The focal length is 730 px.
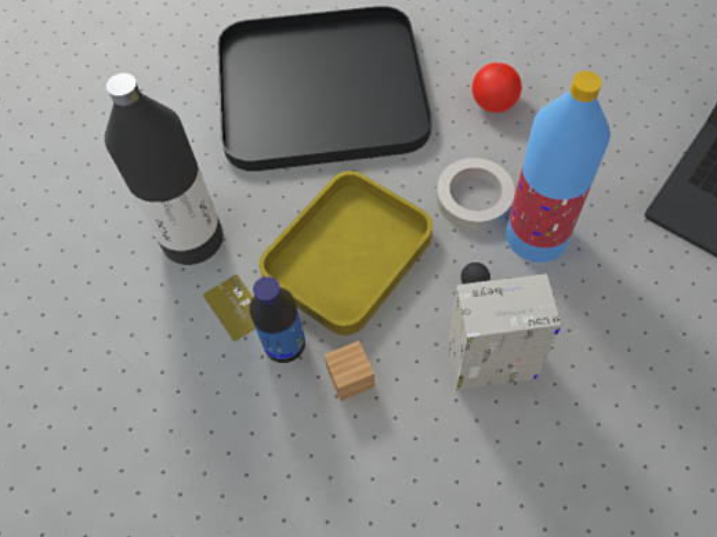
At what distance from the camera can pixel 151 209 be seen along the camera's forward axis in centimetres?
90.1

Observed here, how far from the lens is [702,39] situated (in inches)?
46.87

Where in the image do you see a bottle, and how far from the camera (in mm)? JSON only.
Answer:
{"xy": [558, 170], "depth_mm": 817}

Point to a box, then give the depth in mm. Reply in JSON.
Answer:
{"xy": [502, 330], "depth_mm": 773}

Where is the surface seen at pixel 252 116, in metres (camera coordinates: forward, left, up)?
(1.142, 0.166, 0.238)

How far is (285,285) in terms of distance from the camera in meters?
1.00

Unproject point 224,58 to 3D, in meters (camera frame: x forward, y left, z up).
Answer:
(1.205, 0.221, 0.347)

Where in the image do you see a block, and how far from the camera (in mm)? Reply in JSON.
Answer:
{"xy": [350, 370], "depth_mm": 886}

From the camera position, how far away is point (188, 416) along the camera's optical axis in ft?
3.01

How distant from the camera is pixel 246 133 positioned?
112.7 centimetres

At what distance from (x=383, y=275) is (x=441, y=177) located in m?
0.17

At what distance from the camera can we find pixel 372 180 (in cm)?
104.1

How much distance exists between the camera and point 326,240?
1027 millimetres

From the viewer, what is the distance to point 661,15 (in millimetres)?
1221
